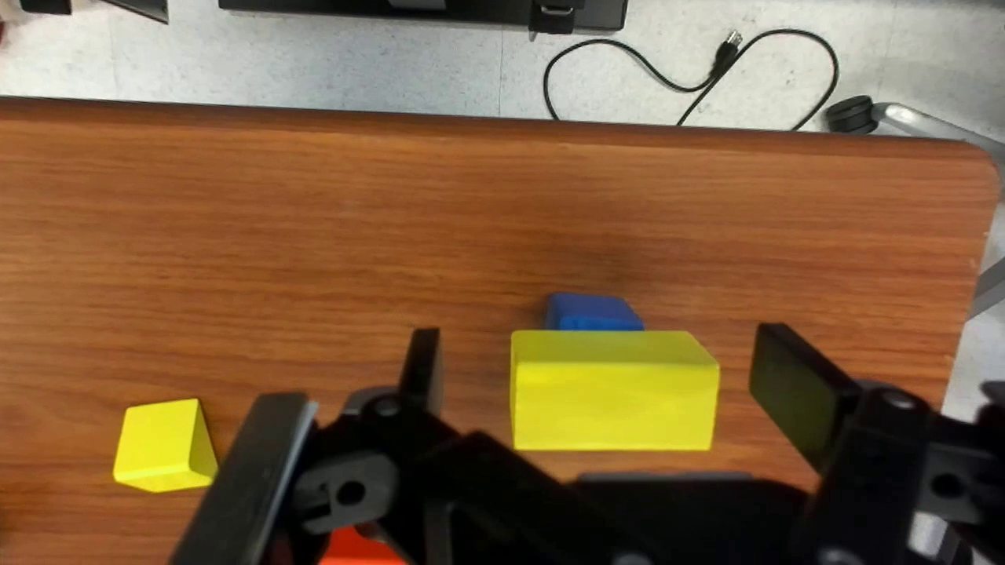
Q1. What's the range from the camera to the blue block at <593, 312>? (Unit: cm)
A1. 20.4 cm

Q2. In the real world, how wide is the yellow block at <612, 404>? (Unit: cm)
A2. 3.4 cm

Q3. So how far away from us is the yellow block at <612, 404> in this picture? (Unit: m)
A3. 0.156 m

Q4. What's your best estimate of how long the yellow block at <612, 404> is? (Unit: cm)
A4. 5.6 cm

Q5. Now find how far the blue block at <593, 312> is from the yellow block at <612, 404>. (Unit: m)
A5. 0.053 m

